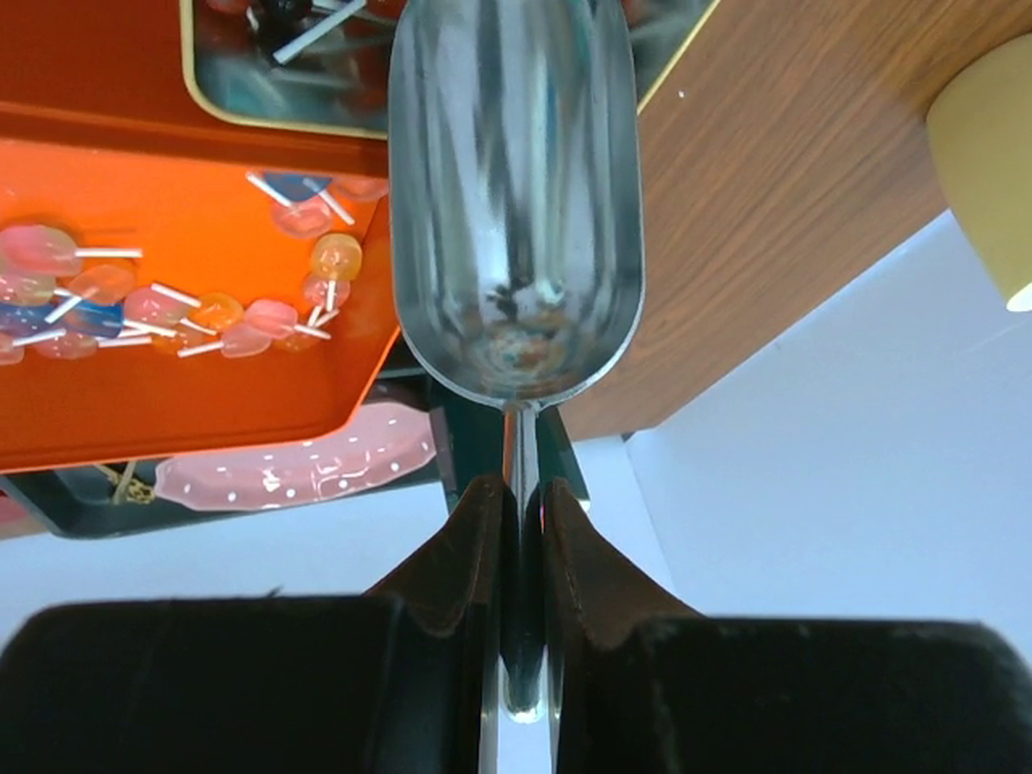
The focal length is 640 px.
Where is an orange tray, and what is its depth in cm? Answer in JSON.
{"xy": [134, 402], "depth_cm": 26.4}
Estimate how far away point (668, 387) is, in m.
0.61
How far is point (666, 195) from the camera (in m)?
0.31
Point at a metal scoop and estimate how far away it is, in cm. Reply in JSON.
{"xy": [513, 120], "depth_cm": 13.6}
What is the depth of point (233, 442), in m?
0.27
